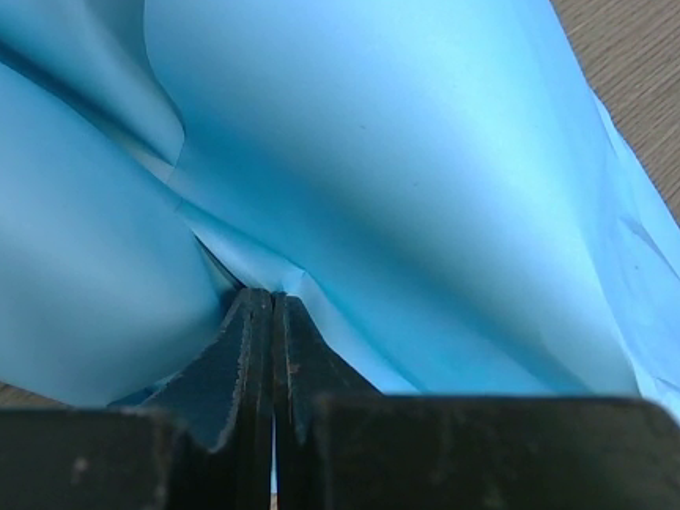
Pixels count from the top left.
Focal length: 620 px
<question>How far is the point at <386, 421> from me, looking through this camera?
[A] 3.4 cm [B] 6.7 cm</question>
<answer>[A] 3.4 cm</answer>
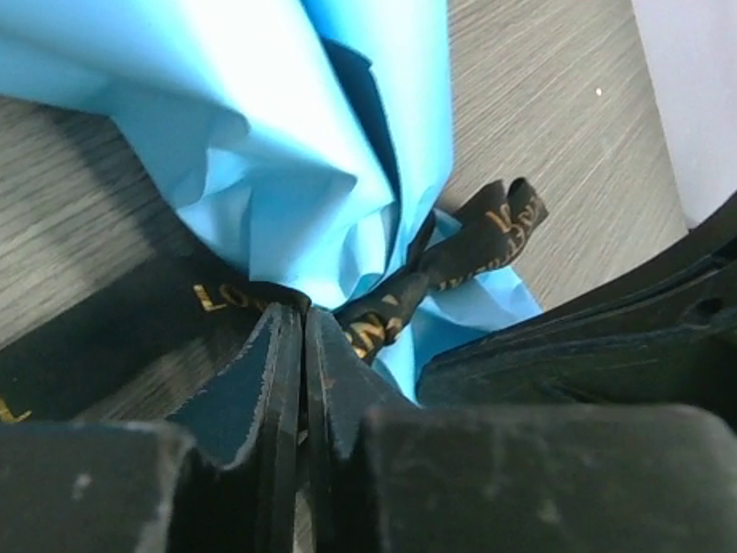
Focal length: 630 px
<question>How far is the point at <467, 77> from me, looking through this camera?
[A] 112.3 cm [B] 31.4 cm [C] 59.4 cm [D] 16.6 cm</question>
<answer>[B] 31.4 cm</answer>
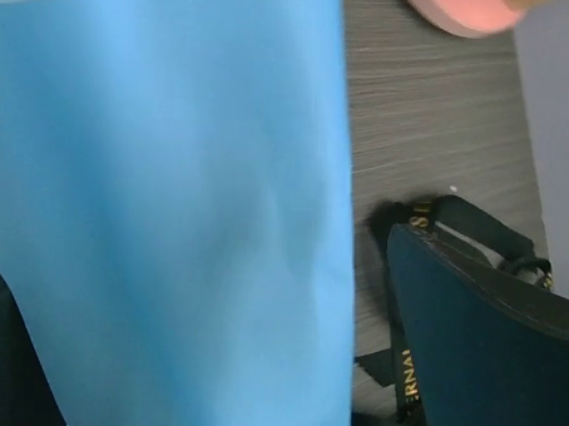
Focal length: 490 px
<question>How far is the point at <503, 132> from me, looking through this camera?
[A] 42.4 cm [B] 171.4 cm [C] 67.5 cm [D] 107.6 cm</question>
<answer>[A] 42.4 cm</answer>
